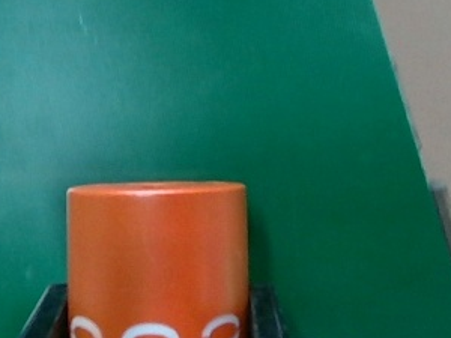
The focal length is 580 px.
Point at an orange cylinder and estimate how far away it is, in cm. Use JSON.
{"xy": [158, 286], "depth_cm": 12.5}
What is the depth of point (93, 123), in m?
0.186
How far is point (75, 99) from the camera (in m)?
0.187
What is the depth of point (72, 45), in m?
0.190
